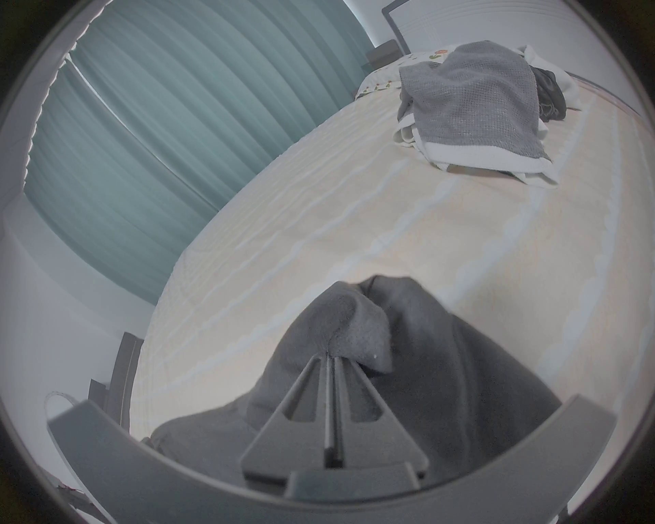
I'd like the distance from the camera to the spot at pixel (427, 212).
5.7 in.
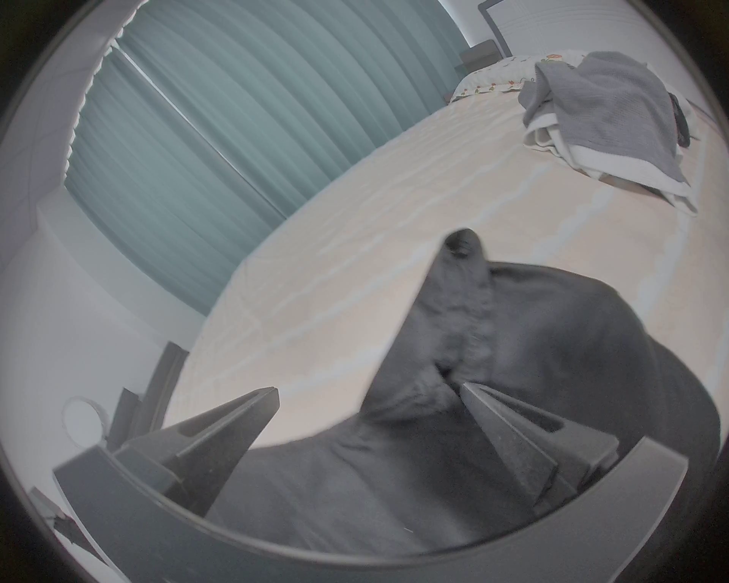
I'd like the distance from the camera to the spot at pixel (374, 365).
5.7 in.
